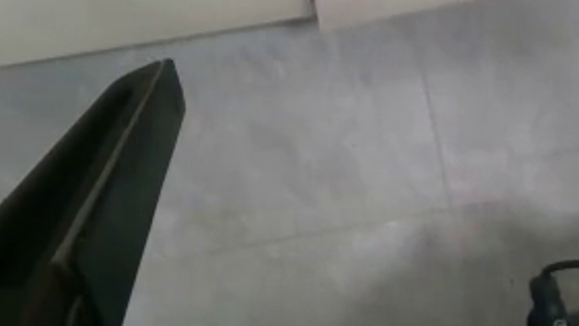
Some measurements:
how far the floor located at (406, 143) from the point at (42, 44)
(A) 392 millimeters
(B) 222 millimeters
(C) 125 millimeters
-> A
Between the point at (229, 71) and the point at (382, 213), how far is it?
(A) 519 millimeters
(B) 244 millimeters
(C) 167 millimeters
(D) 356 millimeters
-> B
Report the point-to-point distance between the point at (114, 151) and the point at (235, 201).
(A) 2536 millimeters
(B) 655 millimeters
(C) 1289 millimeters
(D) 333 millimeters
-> B
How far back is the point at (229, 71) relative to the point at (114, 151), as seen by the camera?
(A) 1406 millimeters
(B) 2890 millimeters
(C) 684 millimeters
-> C
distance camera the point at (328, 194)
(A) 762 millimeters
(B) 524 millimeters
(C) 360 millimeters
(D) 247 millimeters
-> A
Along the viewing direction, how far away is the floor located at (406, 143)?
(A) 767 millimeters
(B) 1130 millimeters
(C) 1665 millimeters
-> A
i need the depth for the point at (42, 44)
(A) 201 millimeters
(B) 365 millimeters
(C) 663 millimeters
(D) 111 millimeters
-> C
